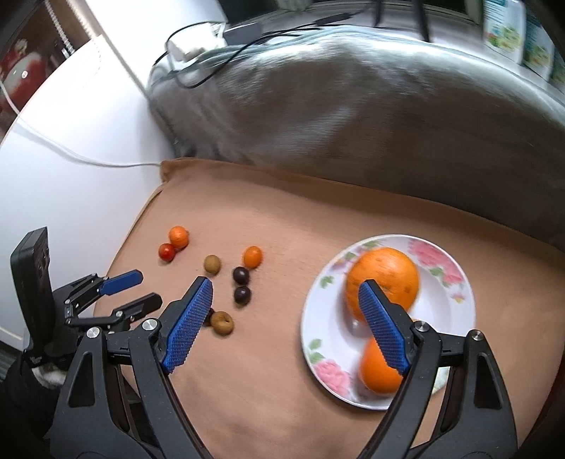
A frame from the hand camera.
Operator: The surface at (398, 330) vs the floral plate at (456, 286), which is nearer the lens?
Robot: the surface at (398, 330)
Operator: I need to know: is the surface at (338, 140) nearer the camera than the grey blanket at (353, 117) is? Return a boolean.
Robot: false
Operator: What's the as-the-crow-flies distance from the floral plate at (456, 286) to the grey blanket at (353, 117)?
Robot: 20 centimetres
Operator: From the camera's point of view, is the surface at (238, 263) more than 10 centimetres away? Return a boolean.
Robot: true
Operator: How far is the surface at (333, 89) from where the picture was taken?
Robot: 17 centimetres
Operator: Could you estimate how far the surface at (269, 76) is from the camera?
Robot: 19 centimetres
